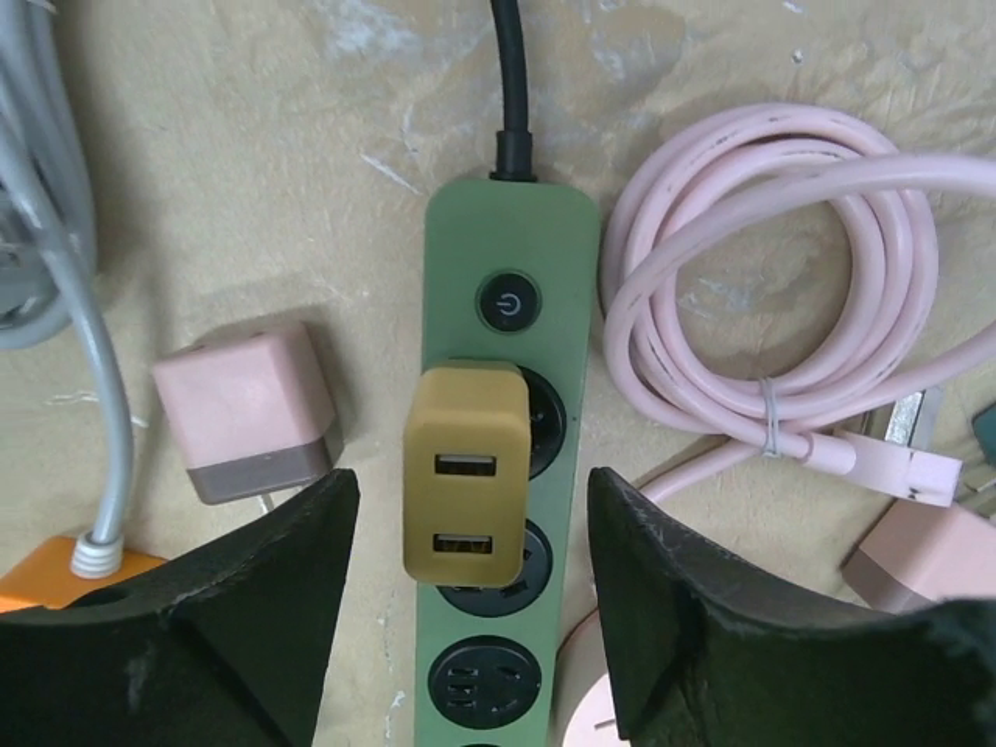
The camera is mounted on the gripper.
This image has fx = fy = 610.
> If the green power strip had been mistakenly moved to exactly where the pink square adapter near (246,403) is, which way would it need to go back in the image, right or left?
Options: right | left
right
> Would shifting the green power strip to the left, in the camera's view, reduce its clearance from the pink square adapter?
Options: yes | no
yes
